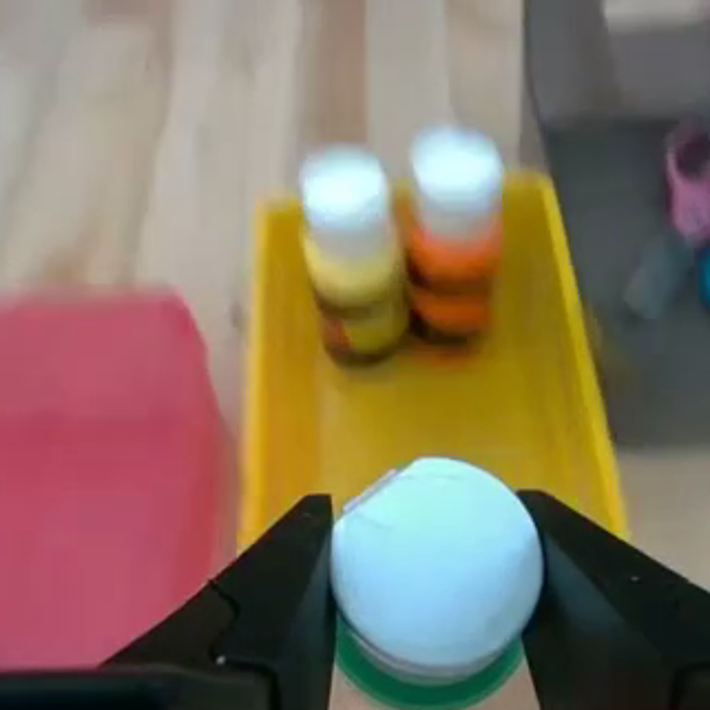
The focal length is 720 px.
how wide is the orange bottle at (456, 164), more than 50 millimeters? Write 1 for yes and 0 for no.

0

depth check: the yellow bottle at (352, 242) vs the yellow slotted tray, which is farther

The yellow slotted tray is further.

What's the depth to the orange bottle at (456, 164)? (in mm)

218 millimeters from the camera.

